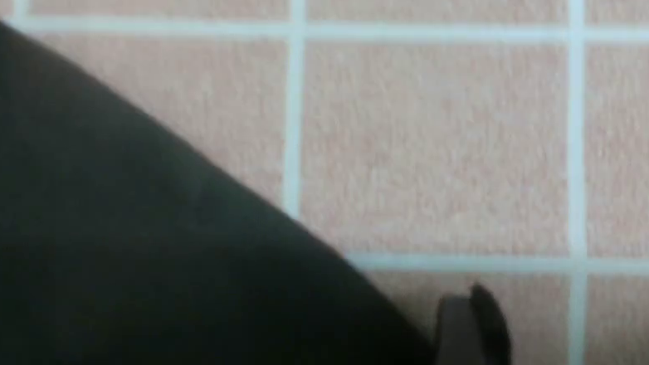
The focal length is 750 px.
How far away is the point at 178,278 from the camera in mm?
123

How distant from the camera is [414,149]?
0.390 ft

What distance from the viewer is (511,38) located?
0.118 meters

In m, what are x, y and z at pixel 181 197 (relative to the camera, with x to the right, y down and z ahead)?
(-0.023, 0.002, 0.124)

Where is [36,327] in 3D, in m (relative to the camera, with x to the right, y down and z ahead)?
(-0.046, 0.023, 0.124)

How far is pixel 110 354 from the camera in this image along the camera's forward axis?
0.124m

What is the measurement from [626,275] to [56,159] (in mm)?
93

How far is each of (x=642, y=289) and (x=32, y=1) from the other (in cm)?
10.8

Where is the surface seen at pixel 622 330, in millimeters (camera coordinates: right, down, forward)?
(46, 23, 116)

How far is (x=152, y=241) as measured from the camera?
12.4 cm

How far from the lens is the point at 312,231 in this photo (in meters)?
0.122

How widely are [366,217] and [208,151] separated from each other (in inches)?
1.09

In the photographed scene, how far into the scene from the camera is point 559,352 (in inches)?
4.61

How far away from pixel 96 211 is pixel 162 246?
0.012m

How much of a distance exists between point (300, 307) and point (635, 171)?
0.057 metres

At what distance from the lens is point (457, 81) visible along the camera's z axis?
118 mm

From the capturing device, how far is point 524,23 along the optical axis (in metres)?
0.118

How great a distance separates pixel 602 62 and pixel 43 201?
9.2 cm
